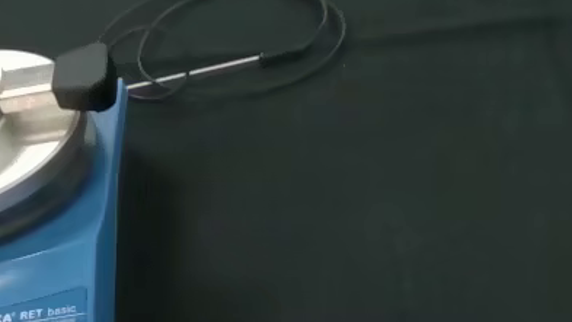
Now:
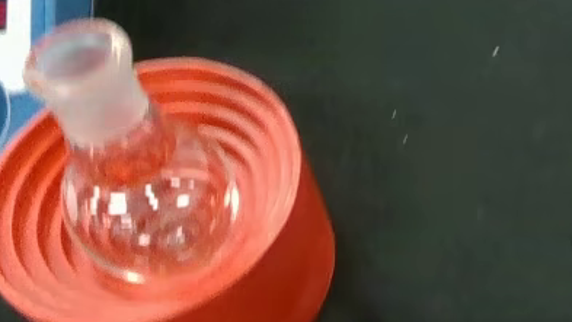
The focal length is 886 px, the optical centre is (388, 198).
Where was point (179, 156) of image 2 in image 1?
out of view
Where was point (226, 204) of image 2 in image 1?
out of view
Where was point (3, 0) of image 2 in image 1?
out of view
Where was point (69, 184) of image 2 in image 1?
out of view
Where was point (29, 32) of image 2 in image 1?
out of view
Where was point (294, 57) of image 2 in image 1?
out of view
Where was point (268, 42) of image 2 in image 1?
out of view
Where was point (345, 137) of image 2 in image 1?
out of view
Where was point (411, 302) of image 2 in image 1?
out of view
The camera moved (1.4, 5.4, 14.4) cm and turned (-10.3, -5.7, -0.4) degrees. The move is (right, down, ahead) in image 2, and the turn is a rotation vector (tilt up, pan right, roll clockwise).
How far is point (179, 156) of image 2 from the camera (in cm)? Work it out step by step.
Same point in image 1: out of view, so can't triangulate
Estimated depth ~ 24.4 cm
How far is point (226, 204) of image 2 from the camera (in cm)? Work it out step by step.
Same point in image 1: out of view, so can't triangulate
Estimated depth ~ 25.4 cm
